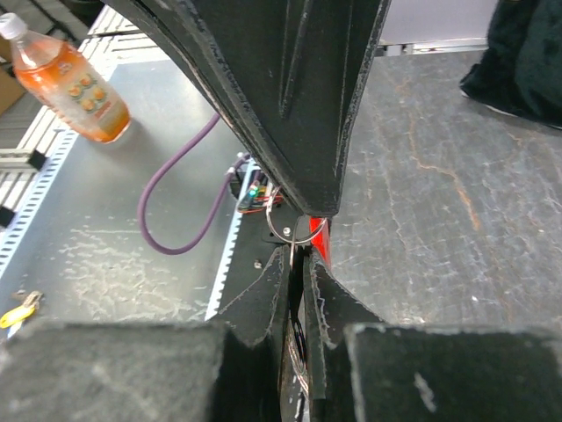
Q1. So how far away from us is the spot at (344, 128) in this picture?
A1. Its depth is about 121 mm.

Q2. So how far away from us is the spot at (110, 42) in this picture?
A2. Its depth is about 802 mm.

Q3. So how far away from us is the spot at (1, 279) in this picture?
A3. Its depth is about 563 mm.

Q4. So how far away from us is the spot at (228, 116) in this picture?
A4. Its depth is about 117 mm.

Q5. So how far away from us is the spot at (18, 303) in this picture?
A5. Its depth is about 533 mm.

